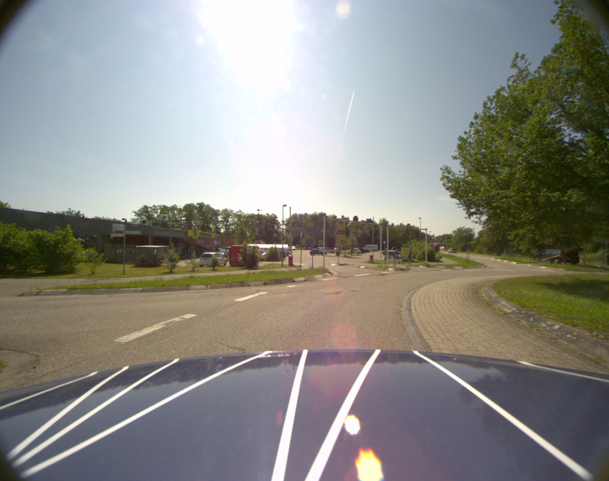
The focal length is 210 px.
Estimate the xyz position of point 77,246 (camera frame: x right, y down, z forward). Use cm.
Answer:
(-1562, 40, 1485)

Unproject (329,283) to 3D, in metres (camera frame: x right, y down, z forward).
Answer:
(1.24, 2.16, 10.81)

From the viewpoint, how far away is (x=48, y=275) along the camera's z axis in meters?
13.7

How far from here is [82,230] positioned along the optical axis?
26.1m

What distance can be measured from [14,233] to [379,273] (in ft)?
80.3

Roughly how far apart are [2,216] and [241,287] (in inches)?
1476

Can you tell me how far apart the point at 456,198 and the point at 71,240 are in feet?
79.9

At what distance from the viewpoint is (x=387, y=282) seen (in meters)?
11.4

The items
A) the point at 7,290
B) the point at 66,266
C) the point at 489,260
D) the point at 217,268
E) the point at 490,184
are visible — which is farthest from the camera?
the point at 489,260

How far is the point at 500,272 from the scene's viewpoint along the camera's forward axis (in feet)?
58.0

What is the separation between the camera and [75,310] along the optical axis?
5973mm

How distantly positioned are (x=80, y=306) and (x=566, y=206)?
13.8m

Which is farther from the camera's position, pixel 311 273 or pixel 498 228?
pixel 311 273

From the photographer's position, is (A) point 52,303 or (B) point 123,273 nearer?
(A) point 52,303

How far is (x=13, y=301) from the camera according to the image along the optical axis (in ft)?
23.2

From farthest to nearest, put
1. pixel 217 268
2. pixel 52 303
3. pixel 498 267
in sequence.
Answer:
pixel 498 267, pixel 217 268, pixel 52 303

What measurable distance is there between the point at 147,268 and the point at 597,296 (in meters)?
27.1

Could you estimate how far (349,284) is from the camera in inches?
413

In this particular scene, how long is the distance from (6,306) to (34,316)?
2.33 m

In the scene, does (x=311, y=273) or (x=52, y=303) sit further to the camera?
(x=311, y=273)

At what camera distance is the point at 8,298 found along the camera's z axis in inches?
291

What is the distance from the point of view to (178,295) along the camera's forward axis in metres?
8.07

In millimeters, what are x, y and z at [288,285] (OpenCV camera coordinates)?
(-760, 2189, 10312)
